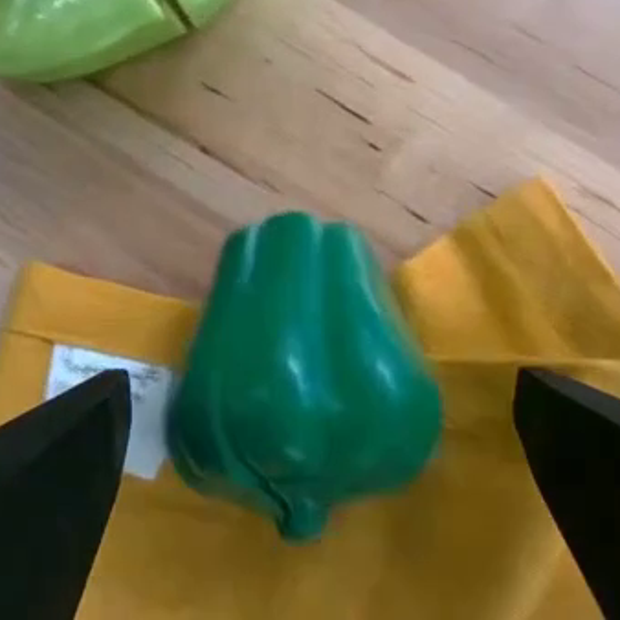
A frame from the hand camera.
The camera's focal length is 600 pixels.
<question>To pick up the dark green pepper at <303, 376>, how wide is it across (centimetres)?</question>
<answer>4.8</answer>
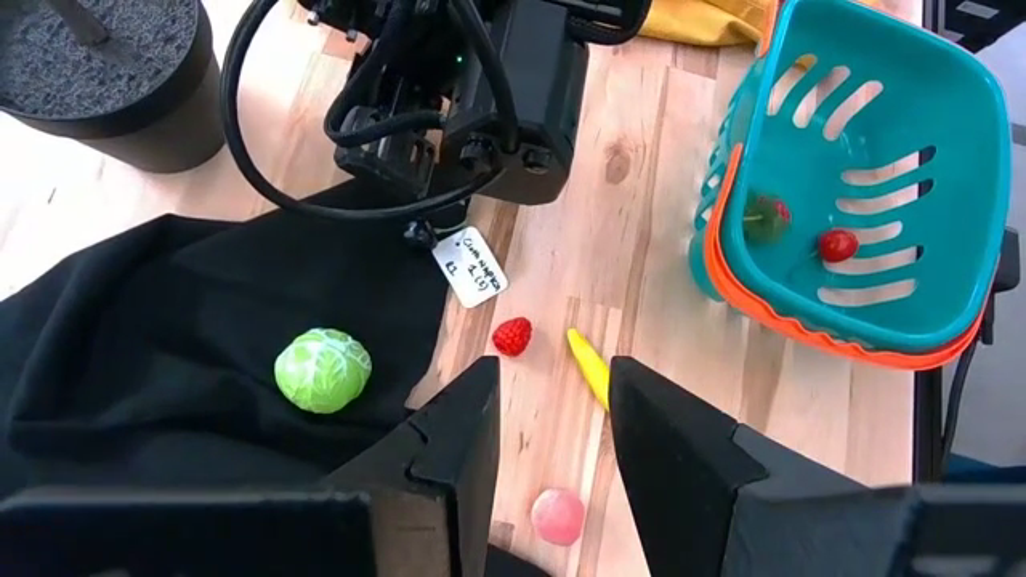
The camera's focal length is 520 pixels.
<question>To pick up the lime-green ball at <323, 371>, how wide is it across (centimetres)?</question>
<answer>4.7</answer>
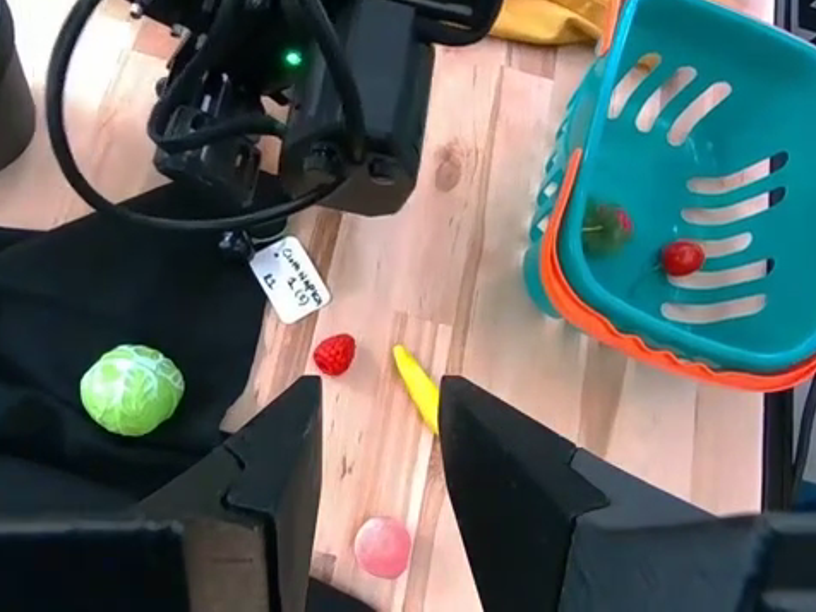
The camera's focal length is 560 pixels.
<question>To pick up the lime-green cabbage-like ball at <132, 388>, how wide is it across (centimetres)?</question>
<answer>4.8</answer>
